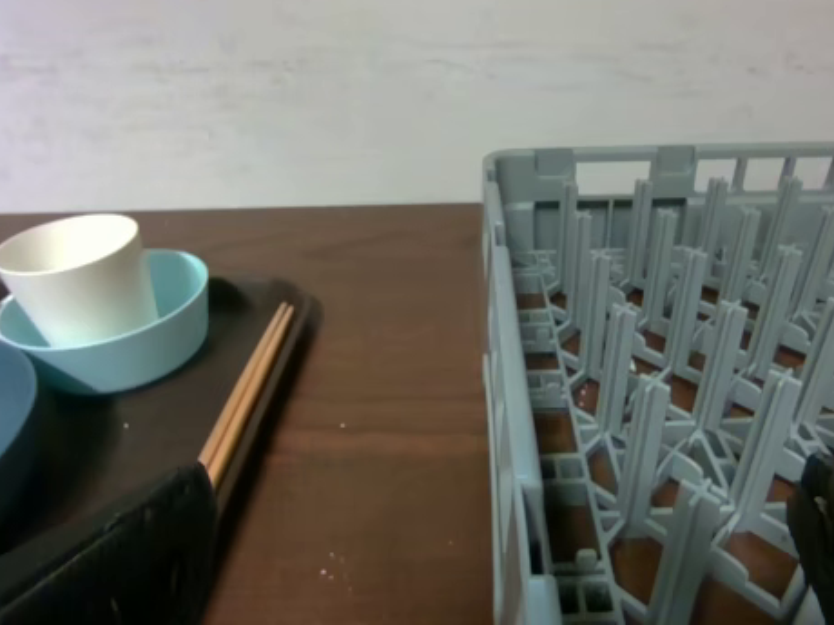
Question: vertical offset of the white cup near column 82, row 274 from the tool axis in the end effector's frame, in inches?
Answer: 2.0 down

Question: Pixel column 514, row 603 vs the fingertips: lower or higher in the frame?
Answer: lower

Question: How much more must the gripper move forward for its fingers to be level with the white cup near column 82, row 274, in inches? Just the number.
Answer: 8.8

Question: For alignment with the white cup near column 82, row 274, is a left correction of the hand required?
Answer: yes

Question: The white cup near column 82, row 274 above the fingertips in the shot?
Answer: yes

